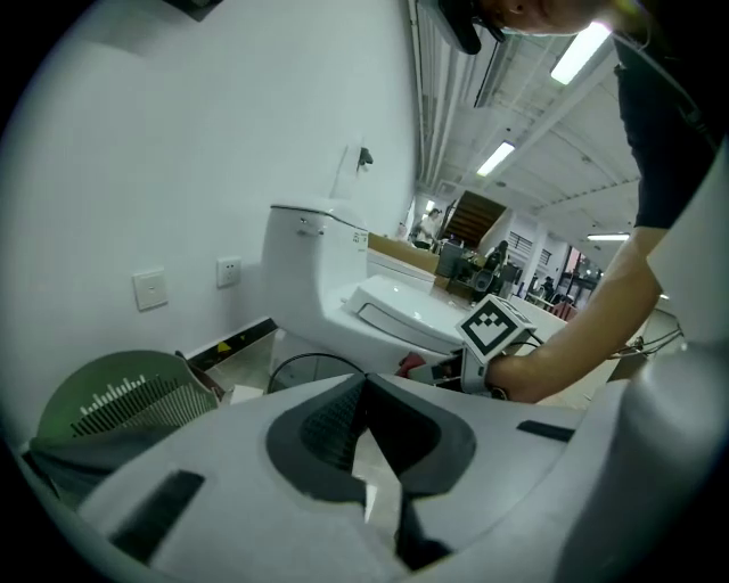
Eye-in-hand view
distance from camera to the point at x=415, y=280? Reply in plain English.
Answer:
The distance between the lens and the point at x=415, y=280 is 122.0 centimetres.
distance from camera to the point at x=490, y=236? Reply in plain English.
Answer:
The distance between the lens and the point at x=490, y=236 is 406.1 centimetres.
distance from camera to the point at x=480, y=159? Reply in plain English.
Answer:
The distance between the lens and the point at x=480, y=159 is 232.6 centimetres.
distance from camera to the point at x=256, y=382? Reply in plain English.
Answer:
The distance between the lens and the point at x=256, y=382 is 54.2 centimetres.
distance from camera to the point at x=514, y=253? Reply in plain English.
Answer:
The distance between the lens and the point at x=514, y=253 is 363.1 centimetres.
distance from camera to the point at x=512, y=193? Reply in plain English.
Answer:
The distance between the lens and the point at x=512, y=193 is 275.7 centimetres.
